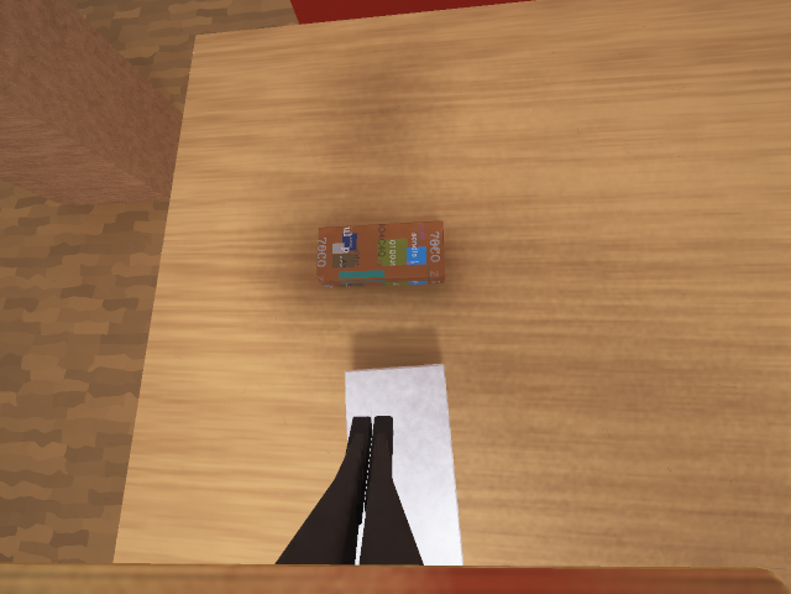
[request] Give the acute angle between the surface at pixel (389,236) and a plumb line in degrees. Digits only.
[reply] 90
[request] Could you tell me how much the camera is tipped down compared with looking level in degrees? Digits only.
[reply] 77
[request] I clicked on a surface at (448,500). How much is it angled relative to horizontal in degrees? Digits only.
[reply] 0
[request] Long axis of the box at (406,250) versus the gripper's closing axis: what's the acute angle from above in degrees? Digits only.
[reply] 0
